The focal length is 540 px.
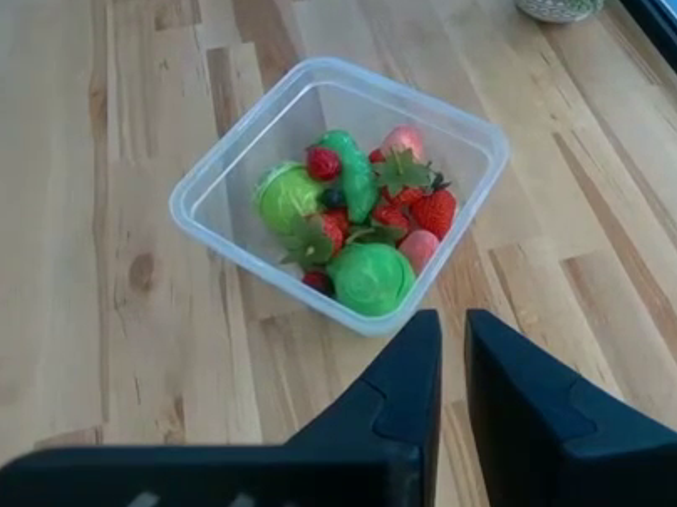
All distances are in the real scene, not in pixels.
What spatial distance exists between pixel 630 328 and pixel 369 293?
185mm

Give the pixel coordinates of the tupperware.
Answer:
[203,213]

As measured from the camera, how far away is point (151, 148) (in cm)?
46.9

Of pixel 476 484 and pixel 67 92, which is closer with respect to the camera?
pixel 476 484

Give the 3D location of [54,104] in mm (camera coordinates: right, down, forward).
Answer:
(-247, -131, 503)

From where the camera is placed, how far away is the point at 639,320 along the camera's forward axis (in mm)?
359

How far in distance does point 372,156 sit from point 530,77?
7.74 inches

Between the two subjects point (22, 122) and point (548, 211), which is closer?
point (548, 211)

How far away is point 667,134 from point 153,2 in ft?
1.69

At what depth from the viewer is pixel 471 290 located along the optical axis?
38.1 centimetres

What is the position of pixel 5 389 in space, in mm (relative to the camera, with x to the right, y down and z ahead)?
(-209, 86, 371)

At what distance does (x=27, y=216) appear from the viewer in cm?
44.0

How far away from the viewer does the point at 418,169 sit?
38.0 centimetres

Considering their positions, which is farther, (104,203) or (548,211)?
(104,203)

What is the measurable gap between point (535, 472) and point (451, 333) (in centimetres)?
30.8

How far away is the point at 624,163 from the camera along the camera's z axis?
0.43m

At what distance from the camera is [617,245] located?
0.39 m

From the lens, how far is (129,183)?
1.478 ft
